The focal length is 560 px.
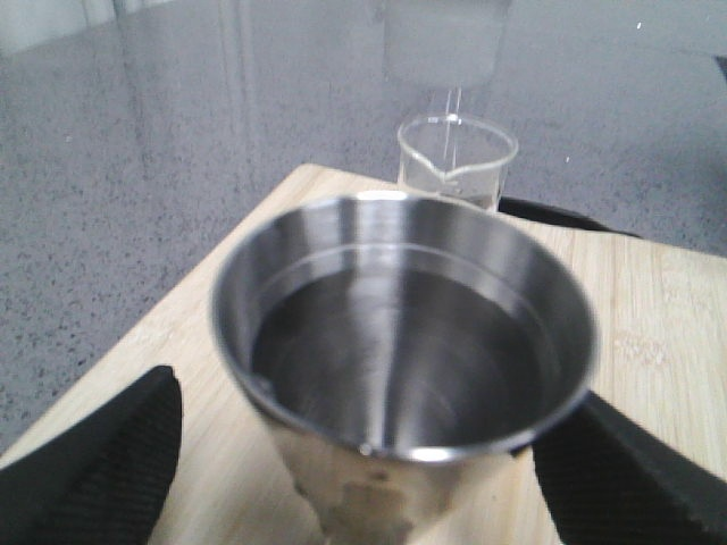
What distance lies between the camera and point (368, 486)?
9.5 cm

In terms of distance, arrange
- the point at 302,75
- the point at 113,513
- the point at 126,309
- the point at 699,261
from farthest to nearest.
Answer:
1. the point at 302,75
2. the point at 699,261
3. the point at 126,309
4. the point at 113,513

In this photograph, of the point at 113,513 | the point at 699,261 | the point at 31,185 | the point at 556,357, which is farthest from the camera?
the point at 31,185

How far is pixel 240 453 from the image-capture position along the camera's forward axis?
179mm

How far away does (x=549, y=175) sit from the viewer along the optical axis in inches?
14.88

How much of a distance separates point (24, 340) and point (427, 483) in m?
0.200

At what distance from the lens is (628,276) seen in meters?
0.265

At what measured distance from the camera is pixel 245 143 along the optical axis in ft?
1.268

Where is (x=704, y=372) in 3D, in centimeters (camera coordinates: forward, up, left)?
(21.9, -4.7, -13.2)

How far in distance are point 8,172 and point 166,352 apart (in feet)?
0.684

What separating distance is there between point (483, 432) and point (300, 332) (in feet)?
0.151

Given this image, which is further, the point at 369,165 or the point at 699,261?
the point at 369,165

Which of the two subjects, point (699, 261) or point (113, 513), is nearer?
point (113, 513)

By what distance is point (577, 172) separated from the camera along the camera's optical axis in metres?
0.385

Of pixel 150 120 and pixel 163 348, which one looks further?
pixel 150 120

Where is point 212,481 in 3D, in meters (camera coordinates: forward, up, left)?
(0.171, -0.070, 0.046)

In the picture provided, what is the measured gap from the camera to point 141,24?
590 millimetres

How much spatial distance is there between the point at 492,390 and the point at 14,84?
1.524ft

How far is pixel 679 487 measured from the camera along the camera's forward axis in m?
0.074

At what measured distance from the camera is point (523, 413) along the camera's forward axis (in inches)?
4.48

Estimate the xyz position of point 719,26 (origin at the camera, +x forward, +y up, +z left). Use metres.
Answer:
(0.750, 0.297, -0.472)

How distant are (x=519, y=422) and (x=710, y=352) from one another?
6.24 inches

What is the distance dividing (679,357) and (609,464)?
0.535 ft
